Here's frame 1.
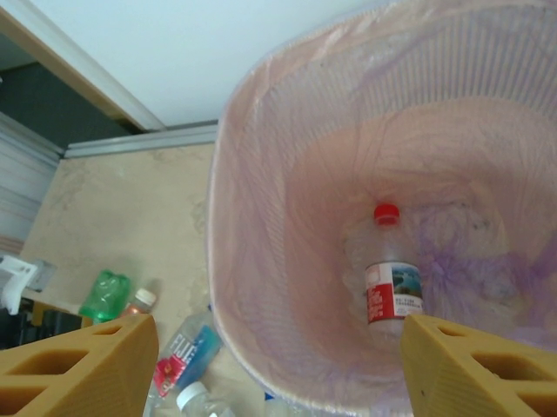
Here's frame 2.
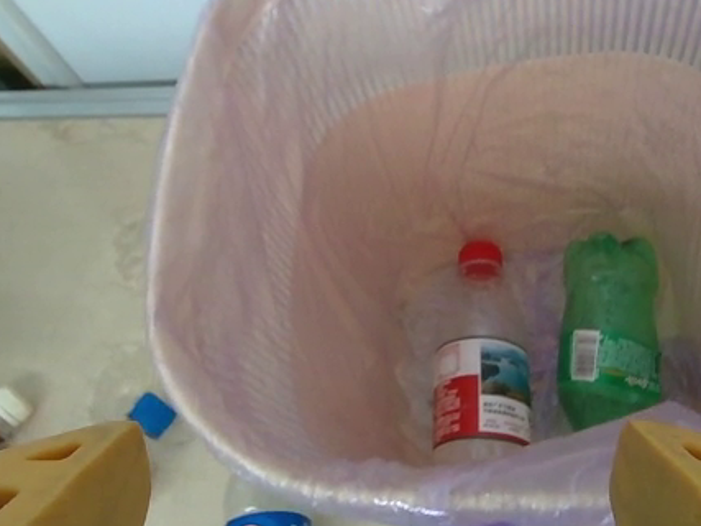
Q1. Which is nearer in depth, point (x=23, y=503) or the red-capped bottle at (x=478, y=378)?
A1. Point (x=23, y=503) sits closer.

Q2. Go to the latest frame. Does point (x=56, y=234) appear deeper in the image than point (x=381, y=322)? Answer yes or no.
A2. Yes.

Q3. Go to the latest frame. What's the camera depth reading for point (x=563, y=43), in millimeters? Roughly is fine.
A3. I'd say 317 mm.

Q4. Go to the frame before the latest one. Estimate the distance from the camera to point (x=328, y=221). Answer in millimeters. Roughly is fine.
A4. 422 mm from the camera.

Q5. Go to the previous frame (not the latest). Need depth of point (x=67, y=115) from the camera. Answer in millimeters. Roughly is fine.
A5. Its depth is about 2507 mm.

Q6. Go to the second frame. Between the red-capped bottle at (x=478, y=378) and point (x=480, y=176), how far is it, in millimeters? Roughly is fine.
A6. Roughly 126 mm.

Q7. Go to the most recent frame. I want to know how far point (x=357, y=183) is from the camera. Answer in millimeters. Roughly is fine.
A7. Depth: 379 mm.

